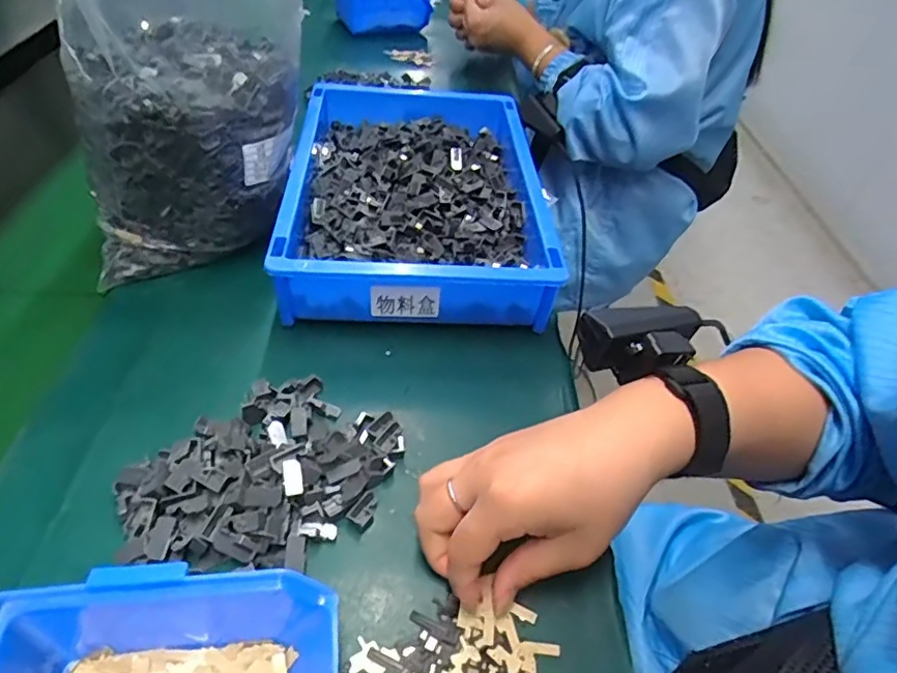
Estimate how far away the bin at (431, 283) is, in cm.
52.2
